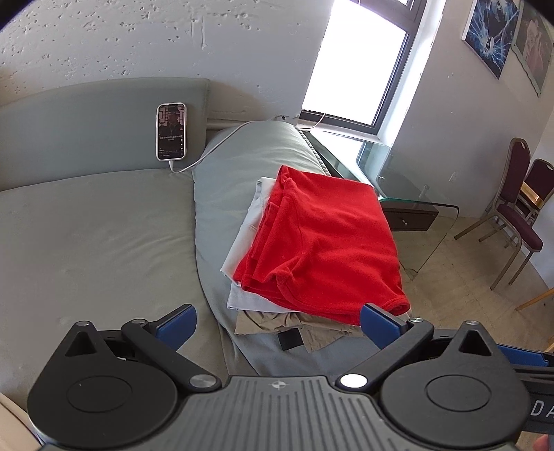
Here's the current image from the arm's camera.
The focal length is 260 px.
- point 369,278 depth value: 28.9 cm
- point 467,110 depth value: 101.0 cm
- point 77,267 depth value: 33.9 cm
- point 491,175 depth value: 148.9 cm
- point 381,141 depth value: 114.2 cm
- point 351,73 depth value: 90.1 cm
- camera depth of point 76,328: 7.2 cm
